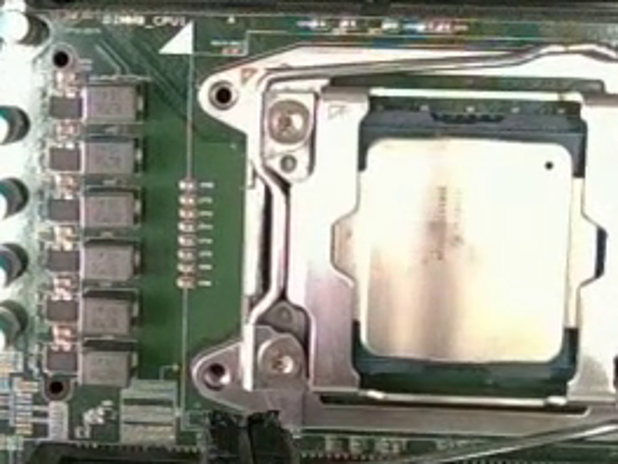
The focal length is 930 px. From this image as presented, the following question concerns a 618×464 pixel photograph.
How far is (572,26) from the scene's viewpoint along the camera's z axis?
0.600 ft

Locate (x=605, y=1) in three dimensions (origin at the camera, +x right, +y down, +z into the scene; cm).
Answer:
(5.7, -4.5, 18.2)

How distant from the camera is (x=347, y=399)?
7.51 inches

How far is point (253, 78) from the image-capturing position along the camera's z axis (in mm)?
181

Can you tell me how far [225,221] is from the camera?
18.6 cm

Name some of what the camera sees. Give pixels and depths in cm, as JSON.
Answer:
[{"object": "cpu", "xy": [469, 247], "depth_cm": 18.2}, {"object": "motherboard", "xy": [162, 59], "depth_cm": 18.1}]

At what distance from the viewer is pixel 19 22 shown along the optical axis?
0.17 m

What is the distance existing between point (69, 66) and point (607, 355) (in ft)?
0.39

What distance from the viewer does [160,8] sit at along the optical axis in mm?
178

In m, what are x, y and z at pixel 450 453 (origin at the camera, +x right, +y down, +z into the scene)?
(0.028, 0.044, 0.195)

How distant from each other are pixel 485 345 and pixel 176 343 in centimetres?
6.1

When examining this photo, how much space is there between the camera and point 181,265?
0.19 meters

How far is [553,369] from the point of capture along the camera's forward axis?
19.0cm

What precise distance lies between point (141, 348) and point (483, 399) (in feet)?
0.22
